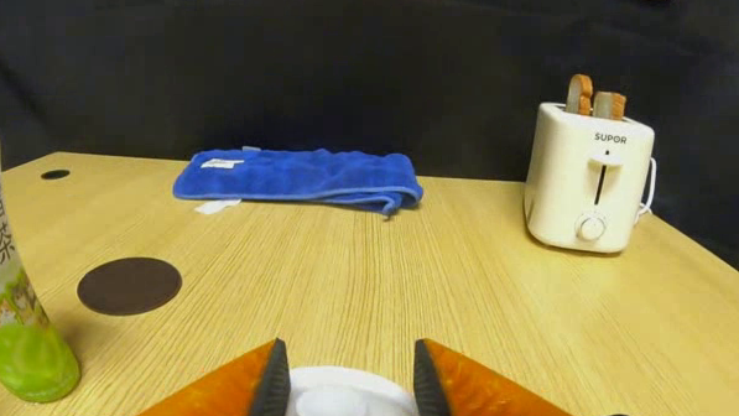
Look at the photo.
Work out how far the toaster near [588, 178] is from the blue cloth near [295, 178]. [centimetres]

37.3 centimeters

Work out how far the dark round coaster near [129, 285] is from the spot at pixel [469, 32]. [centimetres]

55.9 centimeters

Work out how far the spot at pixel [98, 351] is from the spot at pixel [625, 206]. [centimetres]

48.2 centimeters

